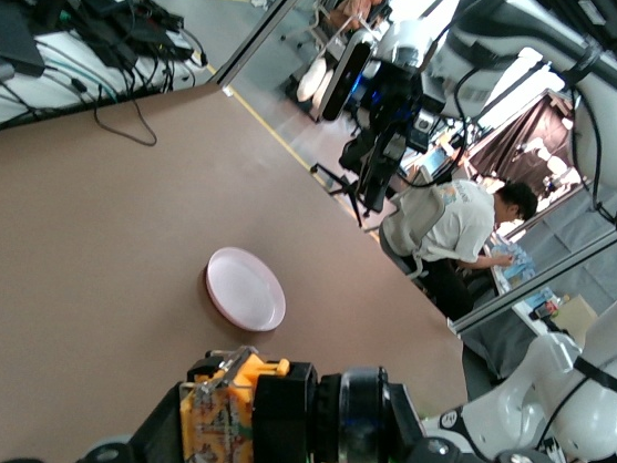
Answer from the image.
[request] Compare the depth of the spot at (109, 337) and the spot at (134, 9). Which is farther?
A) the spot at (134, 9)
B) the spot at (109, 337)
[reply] A)
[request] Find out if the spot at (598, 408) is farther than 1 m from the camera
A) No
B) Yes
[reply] A)
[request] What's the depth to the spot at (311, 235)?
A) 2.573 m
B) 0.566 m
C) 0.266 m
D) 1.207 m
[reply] D)
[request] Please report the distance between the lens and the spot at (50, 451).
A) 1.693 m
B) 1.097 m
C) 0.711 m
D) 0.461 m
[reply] D)
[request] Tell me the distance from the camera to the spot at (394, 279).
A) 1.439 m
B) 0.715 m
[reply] A)
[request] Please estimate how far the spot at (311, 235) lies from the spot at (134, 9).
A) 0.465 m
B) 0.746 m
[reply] B)
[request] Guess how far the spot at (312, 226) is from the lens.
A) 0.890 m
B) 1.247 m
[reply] B)
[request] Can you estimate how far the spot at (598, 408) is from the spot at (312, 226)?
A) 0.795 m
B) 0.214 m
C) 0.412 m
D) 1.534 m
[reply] A)
